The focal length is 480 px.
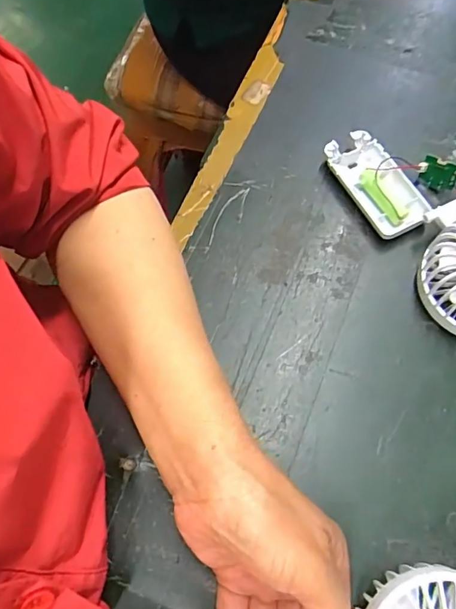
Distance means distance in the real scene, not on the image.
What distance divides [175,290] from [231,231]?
12.3 centimetres

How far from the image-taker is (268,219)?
0.377m

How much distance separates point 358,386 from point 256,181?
0.595ft

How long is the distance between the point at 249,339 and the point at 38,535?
0.584 feet

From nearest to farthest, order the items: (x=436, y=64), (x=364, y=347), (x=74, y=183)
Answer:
(x=74, y=183)
(x=364, y=347)
(x=436, y=64)

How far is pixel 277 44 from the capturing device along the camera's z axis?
44.0cm

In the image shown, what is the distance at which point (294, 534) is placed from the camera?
21.6cm

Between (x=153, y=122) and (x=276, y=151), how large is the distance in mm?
417

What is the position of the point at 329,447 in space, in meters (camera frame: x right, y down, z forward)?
(0.067, 0.094, 0.310)

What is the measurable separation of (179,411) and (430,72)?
1.239ft

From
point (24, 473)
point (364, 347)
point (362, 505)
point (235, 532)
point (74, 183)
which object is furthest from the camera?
point (364, 347)

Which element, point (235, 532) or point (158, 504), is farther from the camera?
point (158, 504)

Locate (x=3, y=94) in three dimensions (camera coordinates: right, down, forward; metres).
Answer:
(-0.095, -0.089, 0.206)

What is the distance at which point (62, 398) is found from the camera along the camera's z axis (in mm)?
199

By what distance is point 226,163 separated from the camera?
0.395 meters

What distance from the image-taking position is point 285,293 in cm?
34.8

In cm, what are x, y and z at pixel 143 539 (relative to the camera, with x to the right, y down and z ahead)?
(-5.2, 14.5, 29.1)

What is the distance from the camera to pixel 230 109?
41.7 cm

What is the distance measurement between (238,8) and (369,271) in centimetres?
40.1

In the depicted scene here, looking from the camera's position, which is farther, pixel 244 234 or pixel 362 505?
pixel 244 234

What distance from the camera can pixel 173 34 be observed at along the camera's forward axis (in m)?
0.633

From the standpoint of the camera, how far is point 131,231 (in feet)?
0.880

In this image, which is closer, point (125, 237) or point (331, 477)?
point (125, 237)
